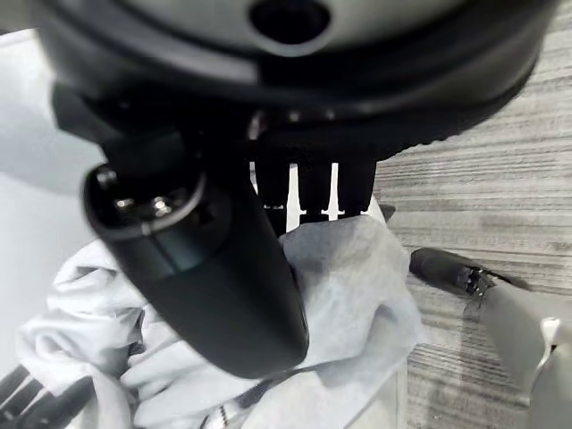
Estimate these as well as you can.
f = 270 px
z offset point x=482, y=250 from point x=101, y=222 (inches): 19.4
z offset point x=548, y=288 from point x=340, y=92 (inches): 17.4
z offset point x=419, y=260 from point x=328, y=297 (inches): 18.6
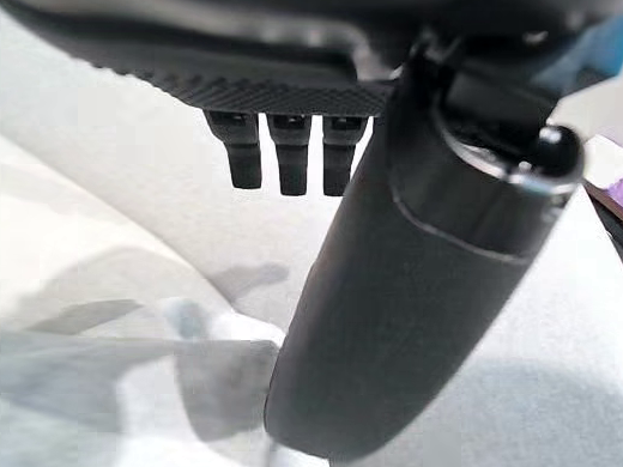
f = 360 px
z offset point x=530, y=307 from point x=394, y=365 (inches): 8.2
